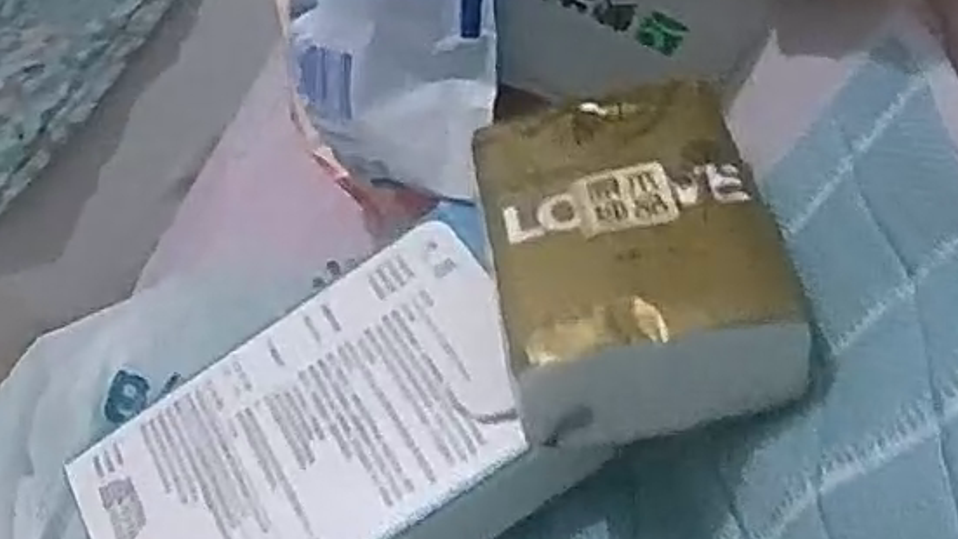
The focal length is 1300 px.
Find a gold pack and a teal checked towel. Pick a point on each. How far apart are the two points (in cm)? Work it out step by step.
Gold pack: pixel (642, 251), depth ≈ 23.4 cm
Teal checked towel: pixel (849, 405), depth ≈ 20.9 cm
Difference across the image ≈ 4.2 cm
Depth difference = 23.4 − 20.9 = 2.5 cm
Distance = √(difference across the image² + depth difference²) = √(4.2² + 2.5²) = 4.9 cm
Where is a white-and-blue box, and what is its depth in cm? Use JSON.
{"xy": [308, 439], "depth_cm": 27.5}
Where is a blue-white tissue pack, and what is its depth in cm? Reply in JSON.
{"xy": [397, 25], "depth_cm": 28.3}
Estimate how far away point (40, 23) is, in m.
1.908
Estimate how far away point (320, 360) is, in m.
0.285
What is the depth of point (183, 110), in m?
2.028
